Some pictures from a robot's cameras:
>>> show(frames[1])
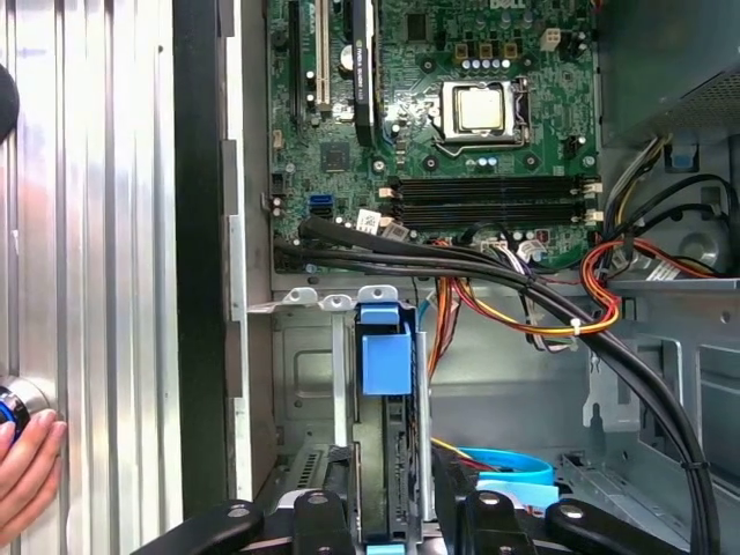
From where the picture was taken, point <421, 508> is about 0.211 m away.
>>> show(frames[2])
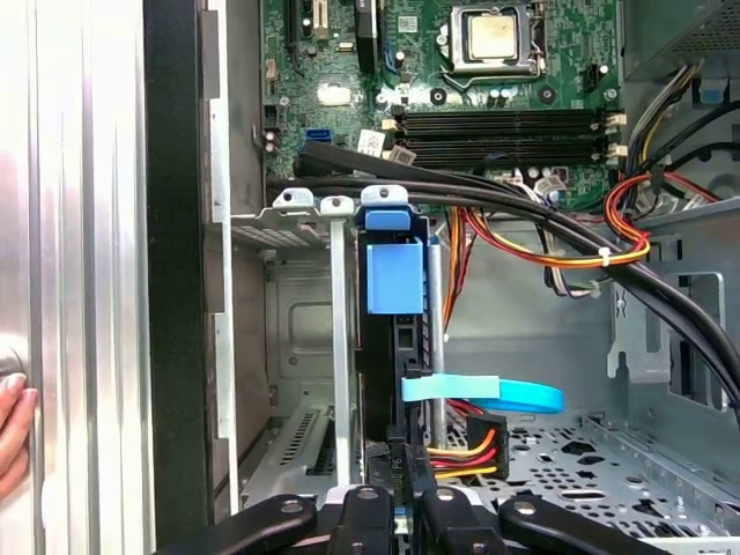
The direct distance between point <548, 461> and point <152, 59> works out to 0.273 m.
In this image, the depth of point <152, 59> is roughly 0.155 m.
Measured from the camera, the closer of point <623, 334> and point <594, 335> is point <623, 334>.
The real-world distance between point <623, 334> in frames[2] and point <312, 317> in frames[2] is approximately 0.199 m.
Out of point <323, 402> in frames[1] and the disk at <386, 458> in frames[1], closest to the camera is the disk at <386, 458> in frames[1].
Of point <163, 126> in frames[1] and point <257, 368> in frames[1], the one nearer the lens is point <257, 368> in frames[1].
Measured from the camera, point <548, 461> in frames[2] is 0.261 m away.
